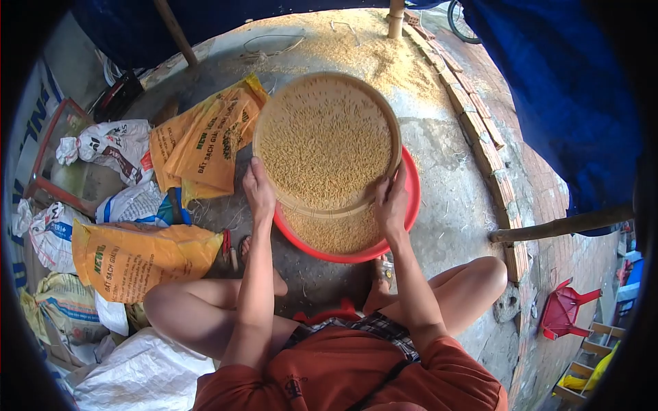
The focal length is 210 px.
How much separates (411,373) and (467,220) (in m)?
0.728

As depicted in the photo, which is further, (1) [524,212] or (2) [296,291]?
(1) [524,212]

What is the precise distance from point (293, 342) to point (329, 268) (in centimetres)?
32.8

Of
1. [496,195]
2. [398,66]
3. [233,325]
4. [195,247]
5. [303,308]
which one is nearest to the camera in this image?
[233,325]

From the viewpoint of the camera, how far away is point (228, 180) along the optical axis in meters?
0.680

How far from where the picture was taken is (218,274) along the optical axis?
65.3 centimetres

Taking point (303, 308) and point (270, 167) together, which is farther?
point (303, 308)

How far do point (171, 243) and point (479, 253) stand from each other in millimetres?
1096

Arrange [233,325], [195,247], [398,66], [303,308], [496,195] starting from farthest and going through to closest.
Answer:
[398,66] → [496,195] → [303,308] → [195,247] → [233,325]

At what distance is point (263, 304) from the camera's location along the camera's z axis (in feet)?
1.120

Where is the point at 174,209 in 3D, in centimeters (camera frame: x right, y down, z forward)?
(-61.8, 2.0, 69.1)

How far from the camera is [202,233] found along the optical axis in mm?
617

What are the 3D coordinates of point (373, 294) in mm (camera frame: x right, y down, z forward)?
(140, 271, 584)

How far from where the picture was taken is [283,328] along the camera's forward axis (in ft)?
1.297

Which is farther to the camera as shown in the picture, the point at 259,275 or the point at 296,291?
the point at 296,291

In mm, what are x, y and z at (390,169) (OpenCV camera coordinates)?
(120, -65, 380)

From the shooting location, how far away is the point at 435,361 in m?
0.208

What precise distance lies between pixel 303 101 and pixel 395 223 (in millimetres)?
279

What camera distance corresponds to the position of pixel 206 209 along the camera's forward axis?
2.298ft

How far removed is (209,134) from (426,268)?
970 mm

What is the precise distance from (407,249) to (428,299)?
4.29 inches

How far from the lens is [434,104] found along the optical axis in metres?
0.881

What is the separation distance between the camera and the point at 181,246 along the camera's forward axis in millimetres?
514
